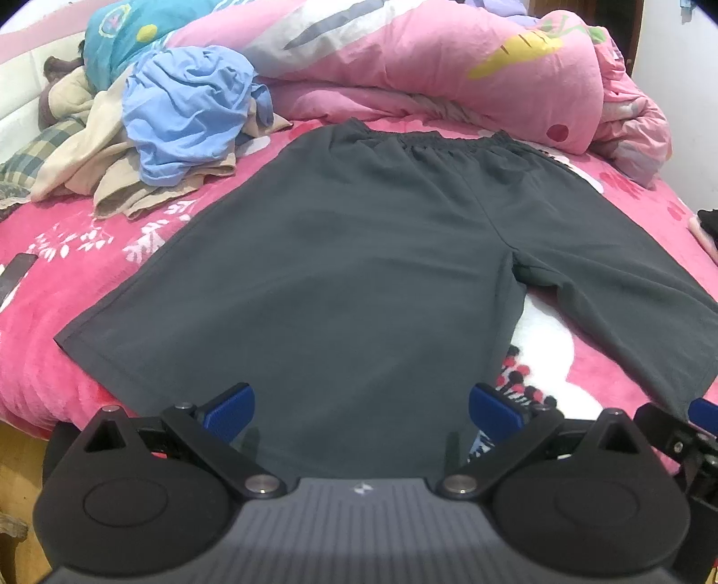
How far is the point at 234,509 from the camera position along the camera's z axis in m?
0.054

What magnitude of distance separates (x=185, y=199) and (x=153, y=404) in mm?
294

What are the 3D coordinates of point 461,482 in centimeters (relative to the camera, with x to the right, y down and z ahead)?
(2.1, 3.6, 6.1)

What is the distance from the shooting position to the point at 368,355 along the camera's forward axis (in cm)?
20.2

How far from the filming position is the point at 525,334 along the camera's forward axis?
21.6 cm

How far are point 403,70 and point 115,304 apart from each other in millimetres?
550

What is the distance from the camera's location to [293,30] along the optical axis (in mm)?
420

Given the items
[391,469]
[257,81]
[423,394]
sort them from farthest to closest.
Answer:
[257,81], [423,394], [391,469]

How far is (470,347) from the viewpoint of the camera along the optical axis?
20.7 cm

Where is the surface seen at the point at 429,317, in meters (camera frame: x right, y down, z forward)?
(0.045, 0.006, 0.224)

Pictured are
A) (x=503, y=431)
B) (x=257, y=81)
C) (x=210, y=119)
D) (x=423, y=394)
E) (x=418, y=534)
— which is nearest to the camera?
(x=418, y=534)

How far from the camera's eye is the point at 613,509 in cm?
4.2

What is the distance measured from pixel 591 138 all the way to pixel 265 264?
661mm

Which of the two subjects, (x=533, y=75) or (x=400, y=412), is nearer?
(x=400, y=412)

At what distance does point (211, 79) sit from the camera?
34.0 centimetres

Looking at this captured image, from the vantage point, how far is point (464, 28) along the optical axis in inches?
15.49

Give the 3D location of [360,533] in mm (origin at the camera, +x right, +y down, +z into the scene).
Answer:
(0, 39, 49)

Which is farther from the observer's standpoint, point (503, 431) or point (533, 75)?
point (533, 75)

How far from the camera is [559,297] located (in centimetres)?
22.8

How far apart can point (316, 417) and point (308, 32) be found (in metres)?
0.589

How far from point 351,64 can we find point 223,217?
39.1 centimetres

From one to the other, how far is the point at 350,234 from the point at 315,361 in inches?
5.27
